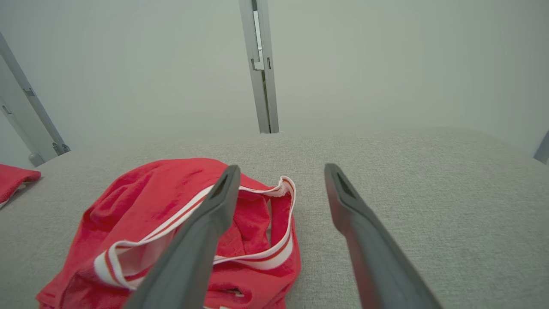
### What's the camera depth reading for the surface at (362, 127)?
That's 74.8 centimeters.

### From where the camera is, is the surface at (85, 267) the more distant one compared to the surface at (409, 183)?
No.

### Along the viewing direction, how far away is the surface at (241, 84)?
Close to 73.4 centimeters.

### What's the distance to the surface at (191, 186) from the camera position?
Its depth is about 18.2 centimeters.

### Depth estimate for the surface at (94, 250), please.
Somewhere near 16.3 centimeters.

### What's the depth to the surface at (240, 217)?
Roughly 19.7 centimeters from the viewpoint.

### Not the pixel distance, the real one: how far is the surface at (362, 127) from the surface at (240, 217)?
Somewhere around 66.7 centimeters.

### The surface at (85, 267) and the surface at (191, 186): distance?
About 8.4 centimeters.

